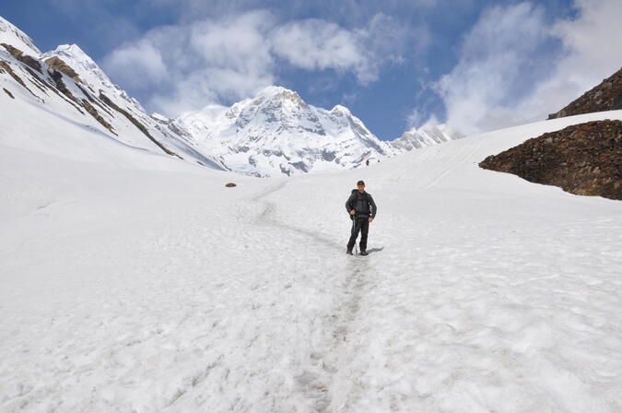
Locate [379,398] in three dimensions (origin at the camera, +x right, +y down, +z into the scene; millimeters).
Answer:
(973, 2741, 4453)

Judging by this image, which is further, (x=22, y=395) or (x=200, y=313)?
(x=200, y=313)

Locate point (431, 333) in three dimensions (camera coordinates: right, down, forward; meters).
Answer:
(2.21, 2.31, 5.70)

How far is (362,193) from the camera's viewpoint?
1338cm

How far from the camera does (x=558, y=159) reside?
25.3 metres

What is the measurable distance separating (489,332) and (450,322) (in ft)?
2.71

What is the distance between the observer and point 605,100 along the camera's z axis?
4019 cm

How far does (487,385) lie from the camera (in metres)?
4.02

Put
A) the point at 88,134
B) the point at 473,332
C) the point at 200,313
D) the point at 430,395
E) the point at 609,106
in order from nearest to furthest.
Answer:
the point at 430,395 → the point at 473,332 → the point at 200,313 → the point at 609,106 → the point at 88,134

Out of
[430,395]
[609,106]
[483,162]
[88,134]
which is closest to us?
[430,395]

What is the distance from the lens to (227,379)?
16.9 feet

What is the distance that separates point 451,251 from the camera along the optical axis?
10.5 meters

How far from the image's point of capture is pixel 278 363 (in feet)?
18.5

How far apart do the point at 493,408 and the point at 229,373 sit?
3.90 m

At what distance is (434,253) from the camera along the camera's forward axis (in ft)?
35.0

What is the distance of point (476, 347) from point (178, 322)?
6.01m

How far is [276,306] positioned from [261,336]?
1.35 metres

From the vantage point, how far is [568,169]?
24.1 m

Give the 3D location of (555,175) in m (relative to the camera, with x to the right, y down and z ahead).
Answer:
(19.33, -2.44, 24.70)

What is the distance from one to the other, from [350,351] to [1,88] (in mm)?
81779

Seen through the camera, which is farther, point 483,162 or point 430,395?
point 483,162

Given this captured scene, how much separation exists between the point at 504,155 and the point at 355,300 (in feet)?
97.7

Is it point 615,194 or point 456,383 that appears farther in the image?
point 615,194
